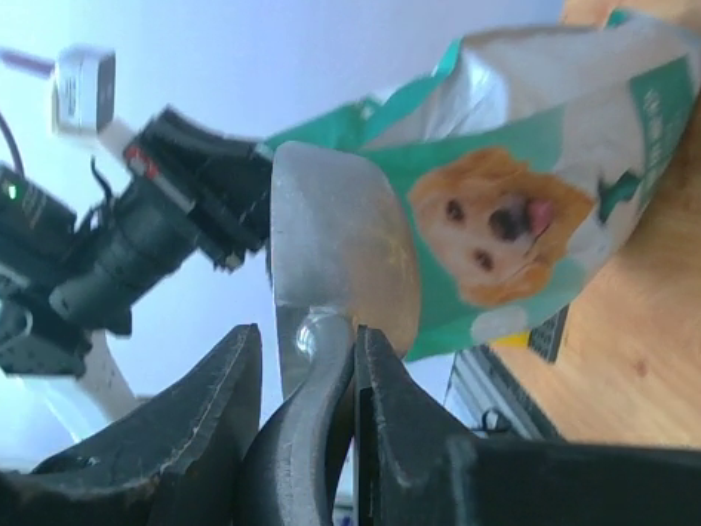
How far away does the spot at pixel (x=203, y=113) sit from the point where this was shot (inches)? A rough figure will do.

34 inches

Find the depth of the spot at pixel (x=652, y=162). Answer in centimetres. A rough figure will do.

46 centimetres

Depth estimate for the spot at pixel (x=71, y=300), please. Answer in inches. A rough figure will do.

16 inches

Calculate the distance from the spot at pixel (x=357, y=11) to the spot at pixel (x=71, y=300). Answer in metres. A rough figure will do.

0.60 metres

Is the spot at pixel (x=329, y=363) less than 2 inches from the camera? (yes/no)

No

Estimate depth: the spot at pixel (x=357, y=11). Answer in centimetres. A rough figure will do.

85 centimetres

